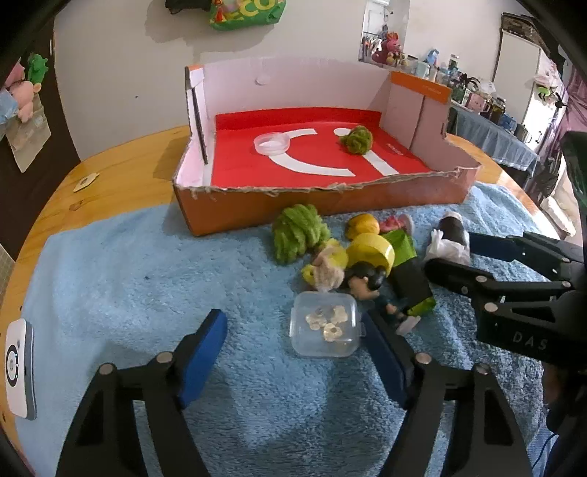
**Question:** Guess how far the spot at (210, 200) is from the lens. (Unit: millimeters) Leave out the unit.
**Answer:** 127

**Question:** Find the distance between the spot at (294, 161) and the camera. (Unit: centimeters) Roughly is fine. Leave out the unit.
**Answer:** 22

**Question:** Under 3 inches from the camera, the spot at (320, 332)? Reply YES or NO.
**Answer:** NO

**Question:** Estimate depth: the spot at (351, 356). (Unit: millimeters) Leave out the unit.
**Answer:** 107

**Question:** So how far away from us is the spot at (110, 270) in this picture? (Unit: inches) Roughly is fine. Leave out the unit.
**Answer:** 5

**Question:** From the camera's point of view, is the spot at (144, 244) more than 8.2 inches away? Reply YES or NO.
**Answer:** NO

